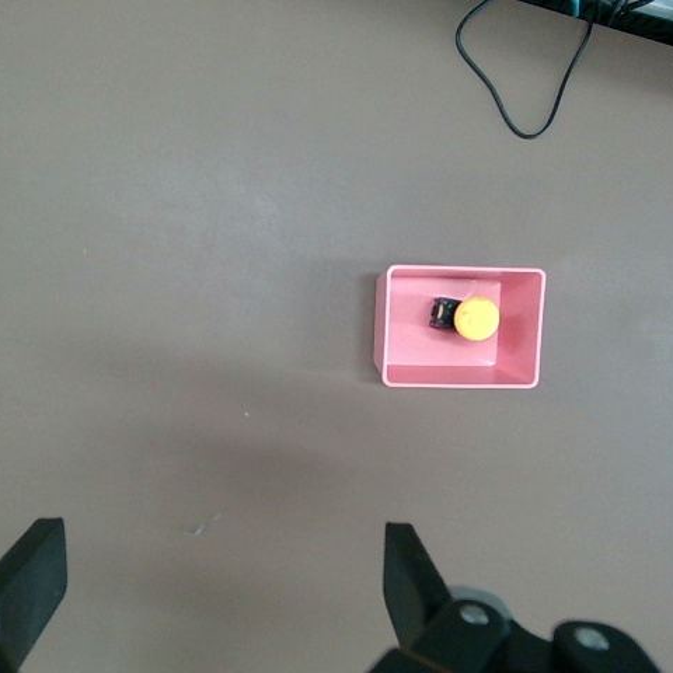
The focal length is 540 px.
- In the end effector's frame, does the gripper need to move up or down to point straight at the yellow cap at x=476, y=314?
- Up.
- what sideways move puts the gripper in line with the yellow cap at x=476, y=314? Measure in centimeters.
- Right by 19.6 cm.
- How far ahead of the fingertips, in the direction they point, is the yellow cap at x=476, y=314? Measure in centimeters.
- 31.1 cm.
